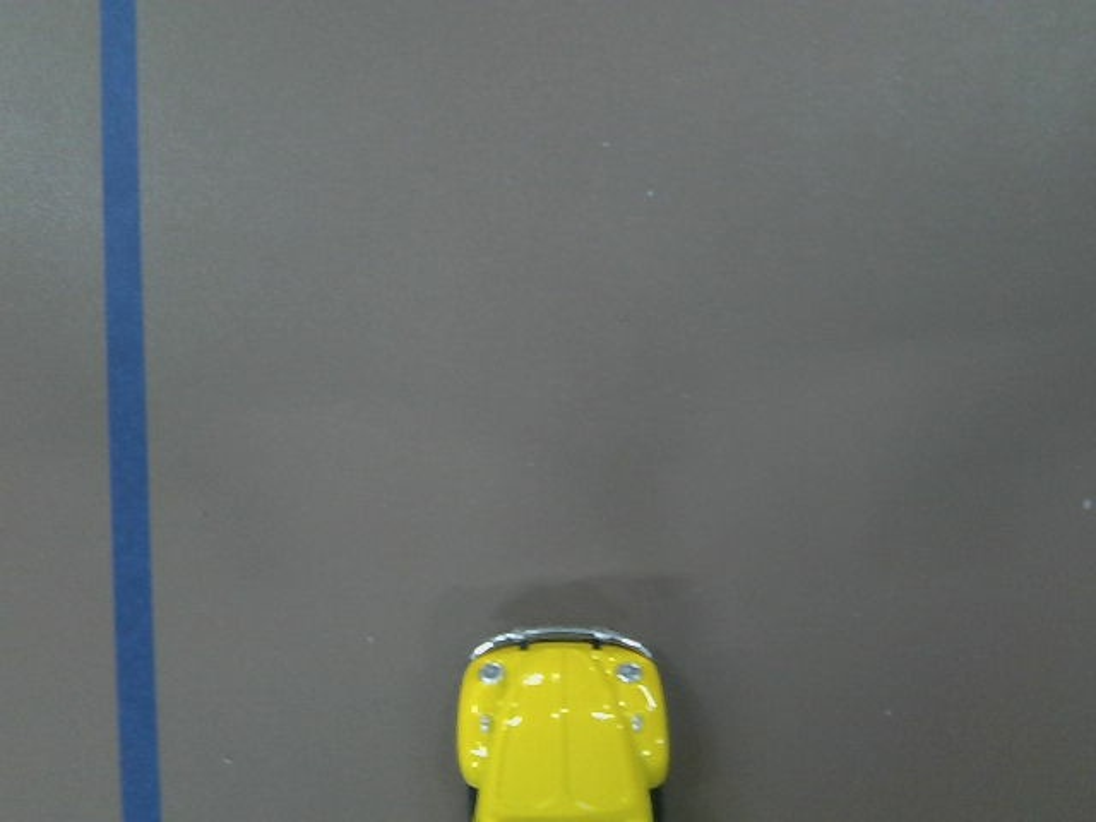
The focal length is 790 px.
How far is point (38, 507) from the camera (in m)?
0.21
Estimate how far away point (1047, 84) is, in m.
0.21
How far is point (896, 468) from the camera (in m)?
0.20
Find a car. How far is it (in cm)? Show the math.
Pixel: (560, 711)
Edges: (458, 724), (667, 724)
Apparent size = 667 - 458 = 209 px
Real size: about 4.6 cm
Depth = focal length * real size / apparent size = 790 * 4.6 / 209 = 17.4 cm
